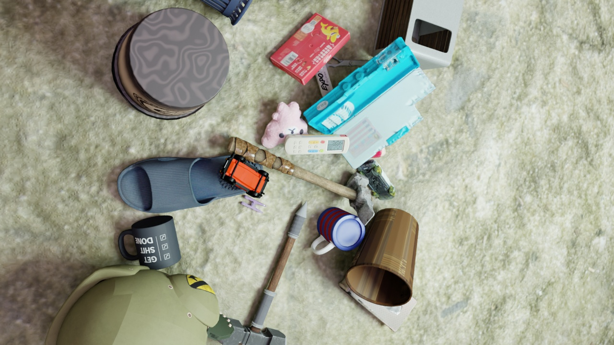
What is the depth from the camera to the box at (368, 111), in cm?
85.5
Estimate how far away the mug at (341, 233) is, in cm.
91.5
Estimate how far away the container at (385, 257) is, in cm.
91.2
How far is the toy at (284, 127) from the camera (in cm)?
84.8
